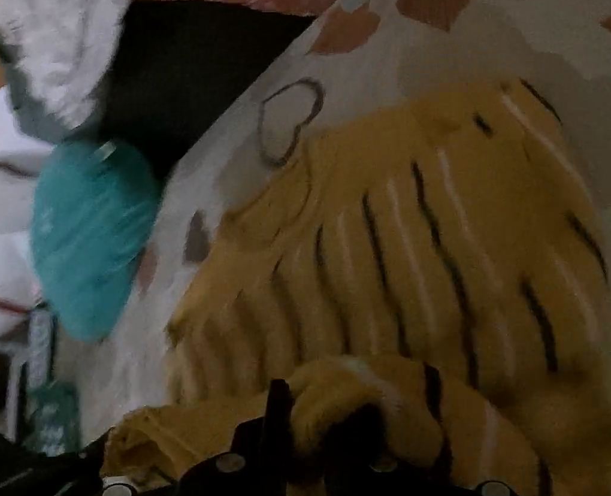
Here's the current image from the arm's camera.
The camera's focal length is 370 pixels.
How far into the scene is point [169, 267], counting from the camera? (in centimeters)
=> around 51.9 cm
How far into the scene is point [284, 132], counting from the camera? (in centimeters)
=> around 38.7 cm
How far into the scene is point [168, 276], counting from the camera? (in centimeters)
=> around 51.6 cm
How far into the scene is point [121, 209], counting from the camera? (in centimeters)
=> around 54.4 cm
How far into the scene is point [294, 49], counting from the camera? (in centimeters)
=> around 44.0 cm
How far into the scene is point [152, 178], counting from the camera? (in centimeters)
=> around 59.5 cm
